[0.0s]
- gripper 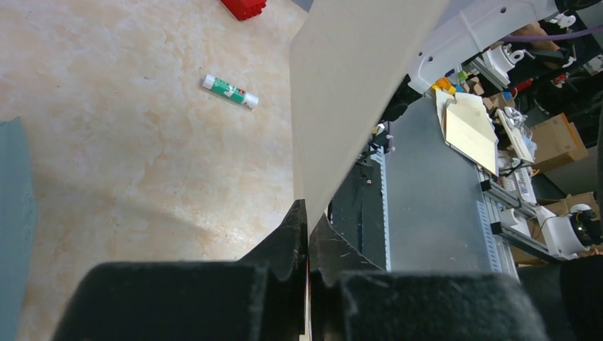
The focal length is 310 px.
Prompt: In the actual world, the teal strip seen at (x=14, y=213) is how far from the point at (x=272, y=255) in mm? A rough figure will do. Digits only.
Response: 306

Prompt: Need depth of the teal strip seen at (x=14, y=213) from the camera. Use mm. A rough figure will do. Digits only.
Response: 266

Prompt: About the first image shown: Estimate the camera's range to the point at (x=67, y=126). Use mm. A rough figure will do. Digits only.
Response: 317

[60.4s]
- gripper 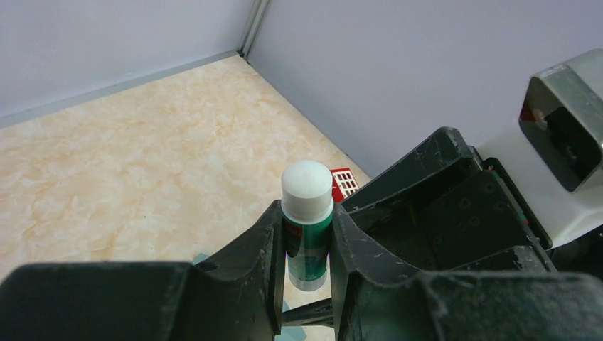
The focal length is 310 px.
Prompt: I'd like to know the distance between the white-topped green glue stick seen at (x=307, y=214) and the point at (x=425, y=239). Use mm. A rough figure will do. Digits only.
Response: 96

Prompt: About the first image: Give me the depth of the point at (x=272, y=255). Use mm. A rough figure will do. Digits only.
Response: 84

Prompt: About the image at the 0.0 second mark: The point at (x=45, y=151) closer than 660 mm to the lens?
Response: Yes

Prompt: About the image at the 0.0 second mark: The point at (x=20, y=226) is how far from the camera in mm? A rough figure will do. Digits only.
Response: 265

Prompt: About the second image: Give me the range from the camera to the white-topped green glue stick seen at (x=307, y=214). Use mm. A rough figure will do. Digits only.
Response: 107

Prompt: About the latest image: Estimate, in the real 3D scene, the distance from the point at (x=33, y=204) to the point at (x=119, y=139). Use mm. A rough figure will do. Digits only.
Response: 163

